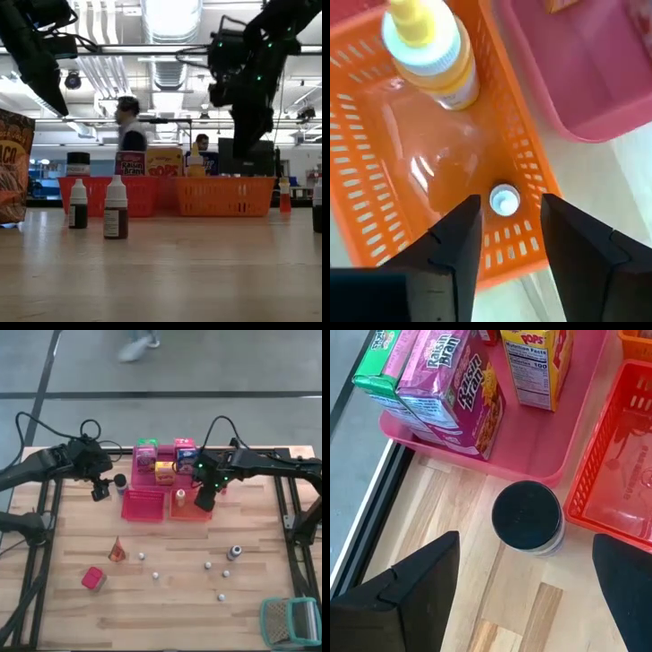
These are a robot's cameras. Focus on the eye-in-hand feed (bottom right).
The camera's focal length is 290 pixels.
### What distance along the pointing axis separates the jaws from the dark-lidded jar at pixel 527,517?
70 mm

